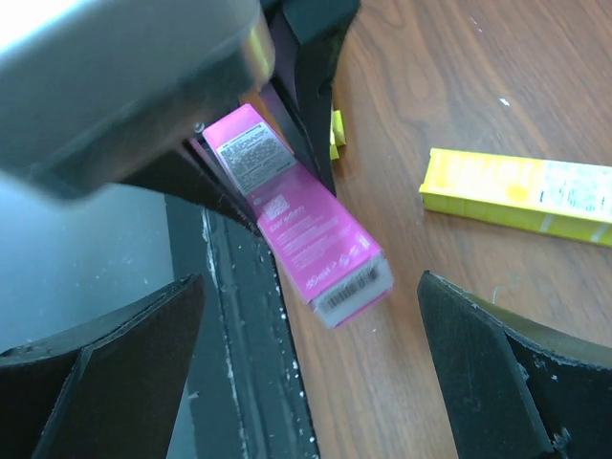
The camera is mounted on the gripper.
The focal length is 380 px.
The off-center distance of the pink carton @ 337,267 from the gripper centerline is 1.1 cm right.
The along-axis distance from the fingertips to the yellow toothpaste @ 556,198 works out to 8.7 cm.
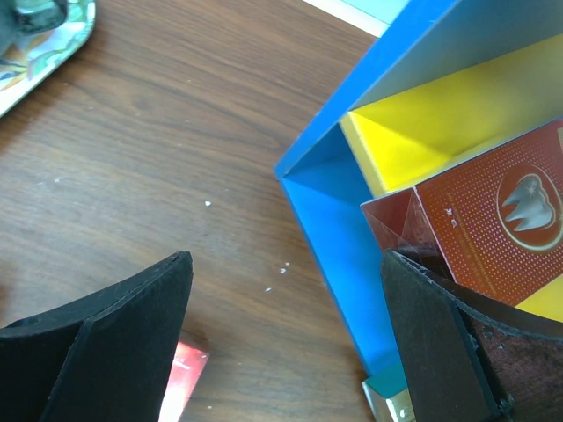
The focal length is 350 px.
The off-center distance of the grey mug @ 32,17 from the gripper centerline is 17.2 cm left.
The along-axis distance from the fingertips to the grey mug @ 32,17 works out to 17.0 cm.
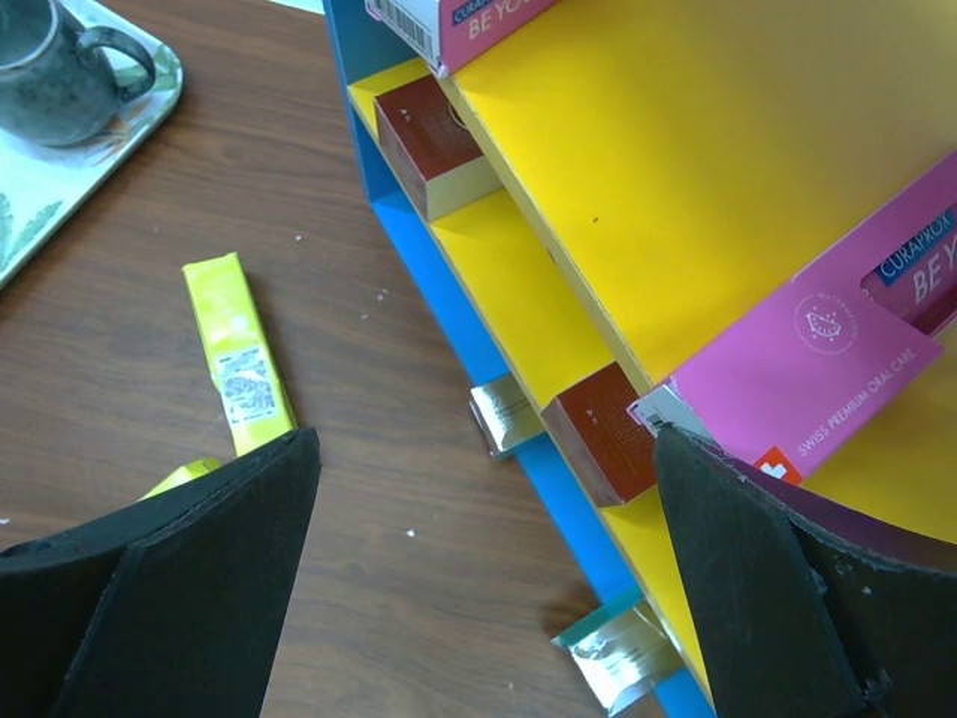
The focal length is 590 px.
The off-center distance of the yellow toothpaste @ 244,373 from the gripper centerline is 16.8 cm left.
The along-axis distance from the fingertips to the pink carton @ 812,362 works out to 1.0 cm.
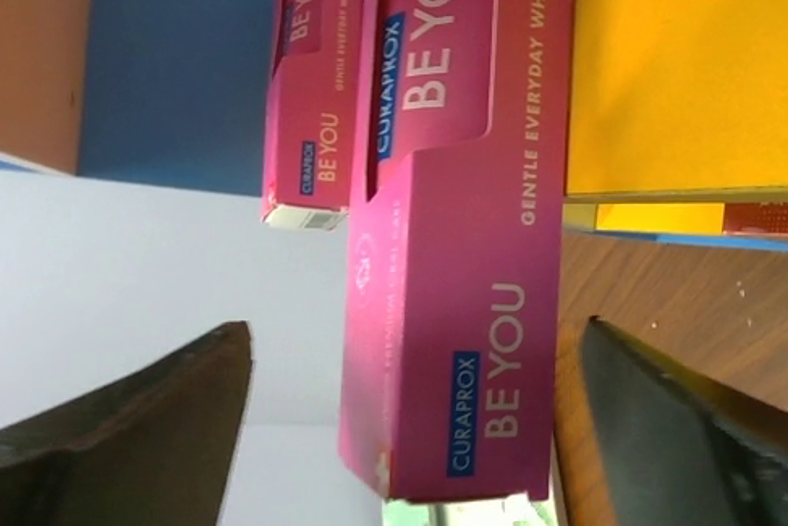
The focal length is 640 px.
The off-center distance of the pink carton @ 457,220 from the gripper centerline is 0.8 cm right.
